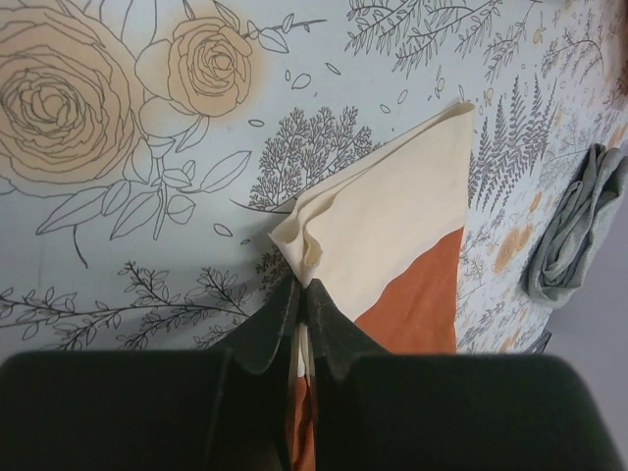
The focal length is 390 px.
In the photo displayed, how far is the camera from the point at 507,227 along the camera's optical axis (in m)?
0.333

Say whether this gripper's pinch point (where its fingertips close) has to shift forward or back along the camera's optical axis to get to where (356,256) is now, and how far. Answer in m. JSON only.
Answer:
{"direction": "forward", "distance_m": 0.032}

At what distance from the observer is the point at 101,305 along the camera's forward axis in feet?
0.367

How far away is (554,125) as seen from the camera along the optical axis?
317 millimetres

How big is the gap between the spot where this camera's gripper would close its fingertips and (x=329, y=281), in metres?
0.025

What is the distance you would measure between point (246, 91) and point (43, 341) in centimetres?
9.2

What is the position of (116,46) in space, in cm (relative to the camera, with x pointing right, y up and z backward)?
(-4.5, 4.6, -9.0)

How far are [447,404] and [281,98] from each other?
11.5cm

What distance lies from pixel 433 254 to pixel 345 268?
0.089 metres

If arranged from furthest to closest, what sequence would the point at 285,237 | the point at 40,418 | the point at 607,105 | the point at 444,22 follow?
the point at 607,105 > the point at 444,22 > the point at 285,237 > the point at 40,418

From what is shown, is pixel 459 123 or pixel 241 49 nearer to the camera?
pixel 241 49

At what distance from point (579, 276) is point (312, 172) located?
39.1 centimetres

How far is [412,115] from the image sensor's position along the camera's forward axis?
17.9cm

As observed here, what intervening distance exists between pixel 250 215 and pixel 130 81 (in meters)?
0.057

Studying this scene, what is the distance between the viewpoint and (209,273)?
13.4 cm

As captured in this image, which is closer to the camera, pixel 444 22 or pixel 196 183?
pixel 196 183

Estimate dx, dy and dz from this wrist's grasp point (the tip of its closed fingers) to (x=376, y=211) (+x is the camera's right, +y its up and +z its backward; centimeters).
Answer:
(3.5, 3.1, -3.3)

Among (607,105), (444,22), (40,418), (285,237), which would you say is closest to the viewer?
(40,418)

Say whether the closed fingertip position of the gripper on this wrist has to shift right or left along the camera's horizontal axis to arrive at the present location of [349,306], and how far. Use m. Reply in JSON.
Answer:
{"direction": "right", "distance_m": 0.023}

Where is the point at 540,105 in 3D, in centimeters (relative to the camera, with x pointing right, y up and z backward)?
(17.2, 9.8, -28.0)

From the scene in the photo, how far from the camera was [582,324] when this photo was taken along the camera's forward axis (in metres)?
0.684

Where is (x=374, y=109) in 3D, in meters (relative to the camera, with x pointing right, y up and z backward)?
(0.028, 0.054, -0.160)

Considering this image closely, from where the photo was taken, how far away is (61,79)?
8.6 centimetres

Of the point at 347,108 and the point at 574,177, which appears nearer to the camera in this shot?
the point at 347,108

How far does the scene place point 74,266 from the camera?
103 mm

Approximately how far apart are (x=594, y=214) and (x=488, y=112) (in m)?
0.276

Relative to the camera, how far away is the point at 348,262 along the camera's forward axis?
0.585ft
